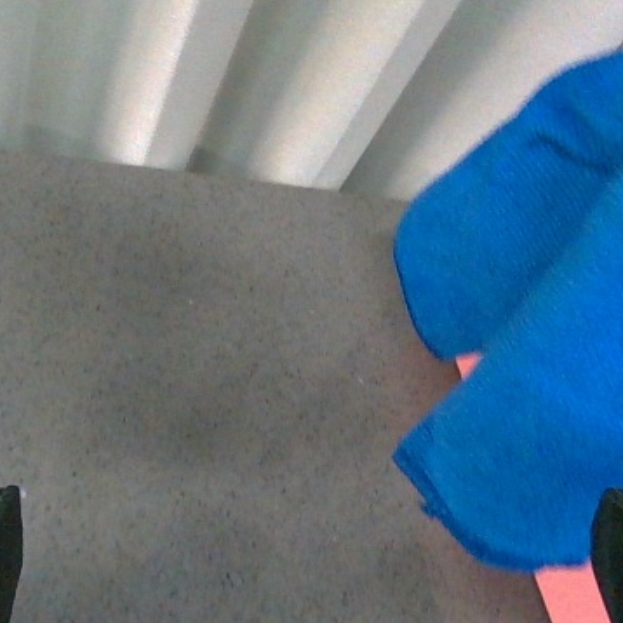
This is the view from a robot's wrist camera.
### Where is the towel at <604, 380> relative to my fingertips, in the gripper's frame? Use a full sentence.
The TCP reaches the towel at <604, 380> after a tool-frame translation of 98mm to the right, 33mm down and 95mm forward.

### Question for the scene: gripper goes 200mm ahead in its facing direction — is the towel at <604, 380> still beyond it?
Nope

